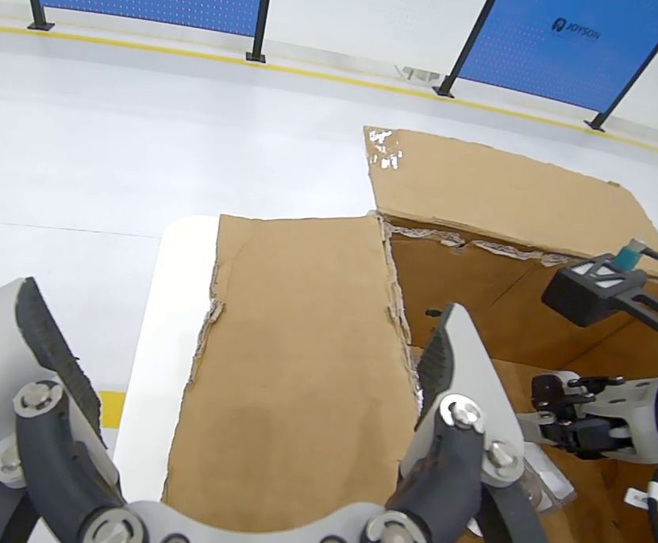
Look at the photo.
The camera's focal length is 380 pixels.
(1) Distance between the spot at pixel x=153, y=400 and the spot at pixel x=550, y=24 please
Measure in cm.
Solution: 348.6 cm
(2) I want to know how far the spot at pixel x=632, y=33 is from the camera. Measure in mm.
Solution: 2959 mm
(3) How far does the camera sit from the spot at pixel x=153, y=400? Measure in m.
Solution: 0.302 m
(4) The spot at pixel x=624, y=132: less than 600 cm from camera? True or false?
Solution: true
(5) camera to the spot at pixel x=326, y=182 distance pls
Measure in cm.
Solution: 182.4 cm
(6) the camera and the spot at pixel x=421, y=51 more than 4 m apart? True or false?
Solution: false
